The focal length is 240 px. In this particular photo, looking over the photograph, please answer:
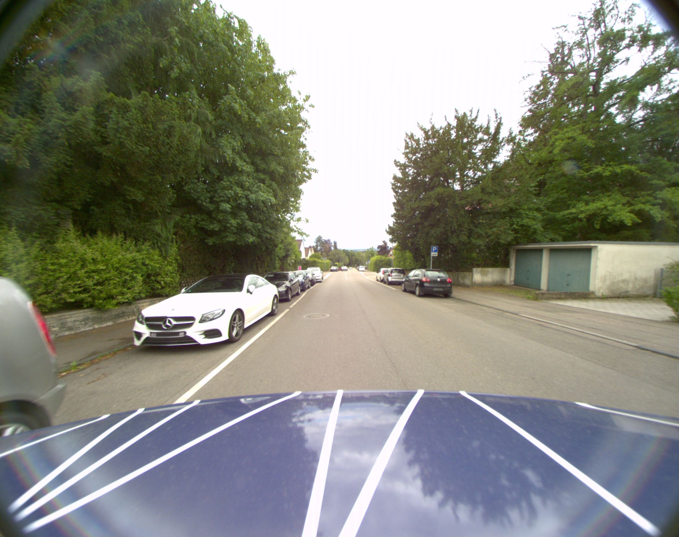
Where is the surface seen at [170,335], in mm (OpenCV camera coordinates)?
(-3098, 1174, 4349)

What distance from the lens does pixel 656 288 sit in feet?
34.2

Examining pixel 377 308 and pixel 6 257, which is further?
pixel 377 308

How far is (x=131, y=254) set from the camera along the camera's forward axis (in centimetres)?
676

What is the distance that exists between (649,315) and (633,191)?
13.7 meters

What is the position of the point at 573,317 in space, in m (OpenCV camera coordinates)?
(7.53, 1.49, 7.72)

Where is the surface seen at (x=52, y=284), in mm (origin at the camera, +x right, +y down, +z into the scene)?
(-5969, 283, 4940)

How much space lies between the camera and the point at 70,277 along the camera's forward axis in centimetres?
518

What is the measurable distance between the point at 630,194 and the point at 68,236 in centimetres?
2648

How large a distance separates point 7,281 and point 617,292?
1908 cm

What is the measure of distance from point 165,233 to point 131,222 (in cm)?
111

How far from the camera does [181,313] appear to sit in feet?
15.1

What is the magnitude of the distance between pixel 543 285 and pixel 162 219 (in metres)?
18.0

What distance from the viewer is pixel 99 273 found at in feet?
19.0

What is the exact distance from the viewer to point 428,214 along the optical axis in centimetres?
1848

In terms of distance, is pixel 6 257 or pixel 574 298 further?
pixel 574 298

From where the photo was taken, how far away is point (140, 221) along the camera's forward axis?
7328mm

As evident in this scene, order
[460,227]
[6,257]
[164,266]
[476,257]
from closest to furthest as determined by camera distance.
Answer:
[6,257] → [164,266] → [476,257] → [460,227]

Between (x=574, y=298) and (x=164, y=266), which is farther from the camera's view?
(x=574, y=298)

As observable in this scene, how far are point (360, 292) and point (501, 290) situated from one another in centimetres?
855

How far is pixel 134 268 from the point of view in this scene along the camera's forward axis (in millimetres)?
6884

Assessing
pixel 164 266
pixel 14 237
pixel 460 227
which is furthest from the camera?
pixel 460 227

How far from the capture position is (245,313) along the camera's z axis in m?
5.60
